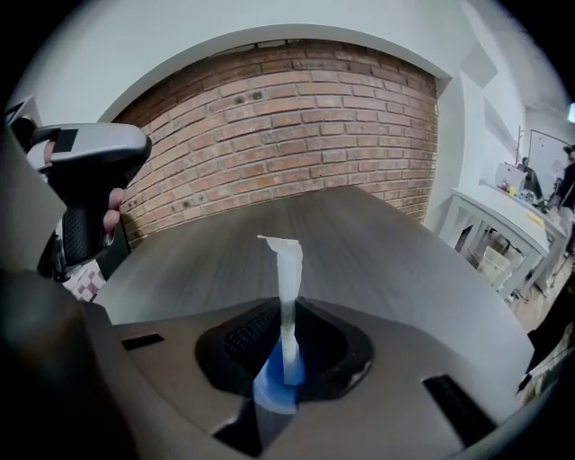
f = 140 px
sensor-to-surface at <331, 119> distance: 45 cm
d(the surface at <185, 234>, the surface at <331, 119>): 77 cm
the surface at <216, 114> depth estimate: 40 cm
